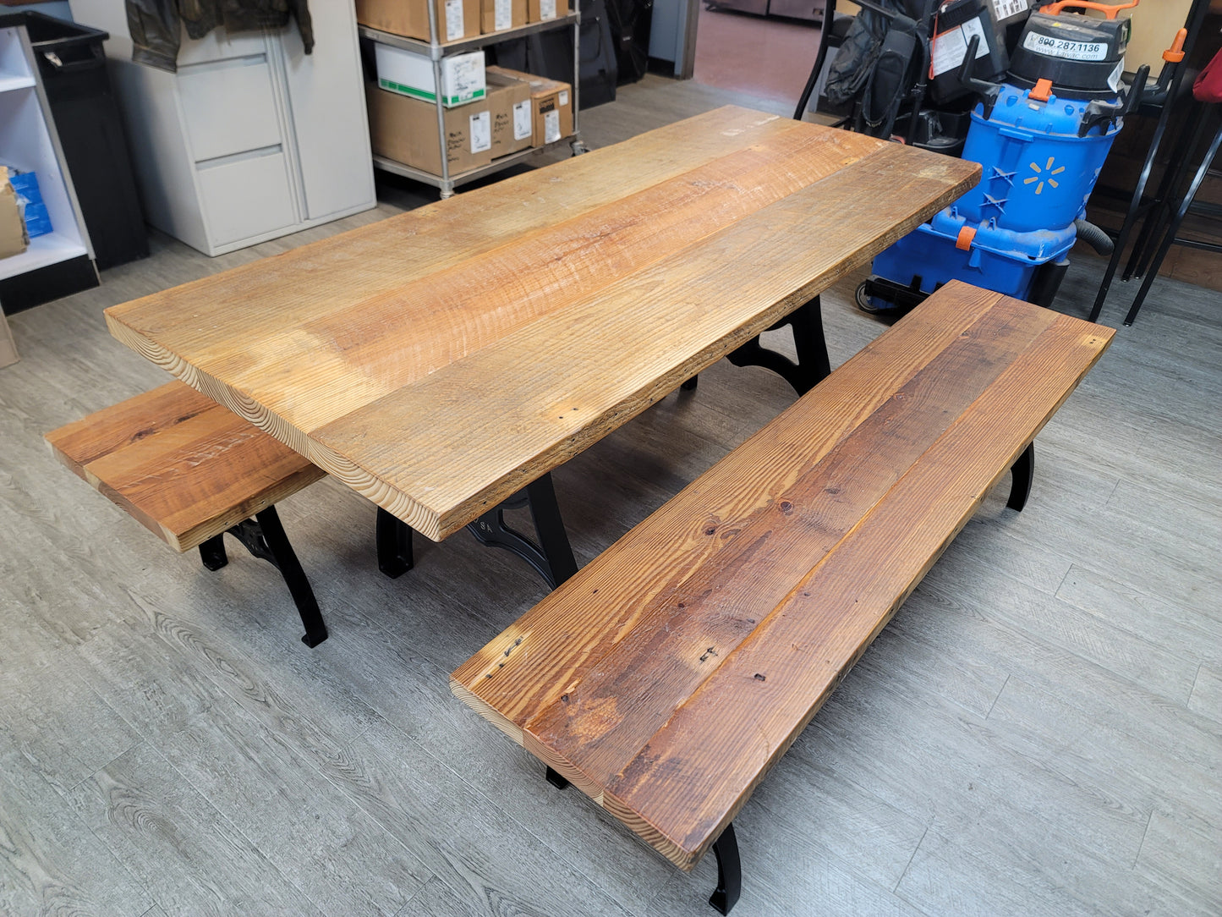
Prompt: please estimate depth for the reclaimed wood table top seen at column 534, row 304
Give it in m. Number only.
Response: 2.27

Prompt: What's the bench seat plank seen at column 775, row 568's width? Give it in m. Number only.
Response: 0.41

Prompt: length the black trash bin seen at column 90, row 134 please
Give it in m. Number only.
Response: 0.73

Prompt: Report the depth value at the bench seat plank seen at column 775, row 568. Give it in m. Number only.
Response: 2.11

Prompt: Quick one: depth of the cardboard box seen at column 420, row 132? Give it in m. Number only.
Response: 4.04

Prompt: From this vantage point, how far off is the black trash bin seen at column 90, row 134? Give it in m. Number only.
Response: 3.52

